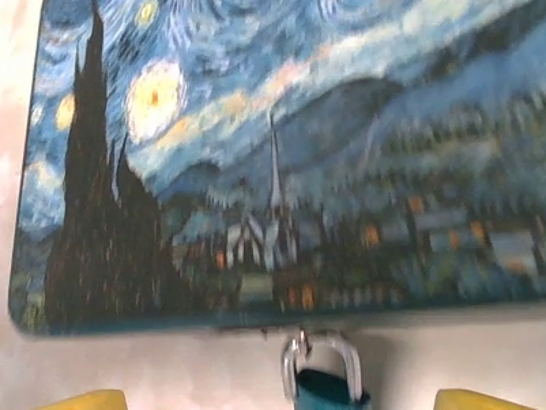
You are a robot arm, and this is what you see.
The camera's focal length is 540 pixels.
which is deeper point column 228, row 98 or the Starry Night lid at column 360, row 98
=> point column 228, row 98
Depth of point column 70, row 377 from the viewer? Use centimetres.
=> 25.1 centimetres
